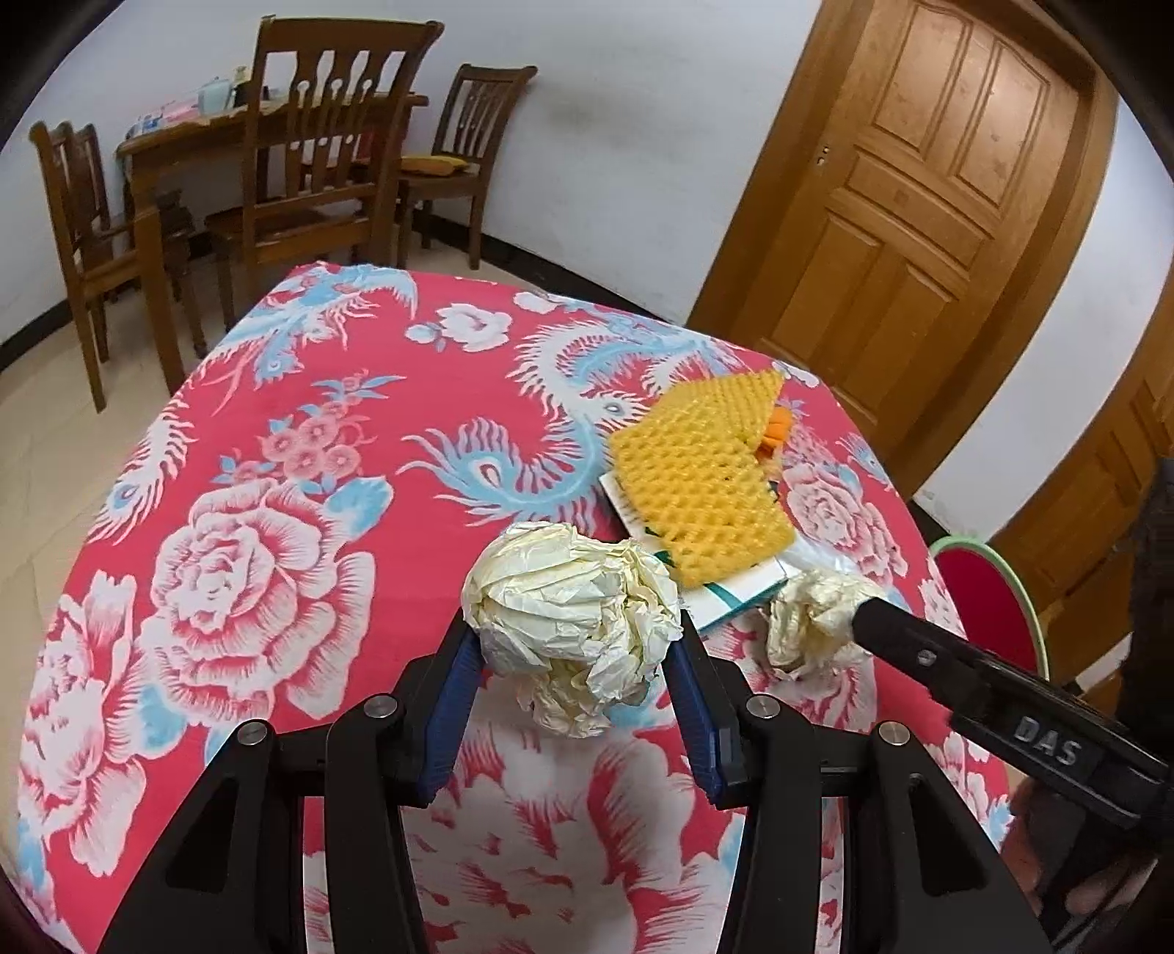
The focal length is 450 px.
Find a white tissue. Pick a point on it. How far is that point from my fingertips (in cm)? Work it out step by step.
Where the fingertips would meet: pixel (576, 621), depth: about 13.1 cm
White tissue: pixel (569, 614), depth: about 9.1 cm
Forward = object depth - fingertip depth = 9.1 - 13.1 = -4.0 cm
Right of the fingertips: about -0.1 cm
Down from the fingertips: about -1.2 cm
Total distance = sqrt(forward^2 + right^2 + down^2) = sqrt((-4.0)^2 + (-0.1)^2 + (-1.2)^2) = 4.2 cm
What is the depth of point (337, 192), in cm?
73.6
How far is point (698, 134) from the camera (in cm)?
104.4
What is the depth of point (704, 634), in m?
0.182
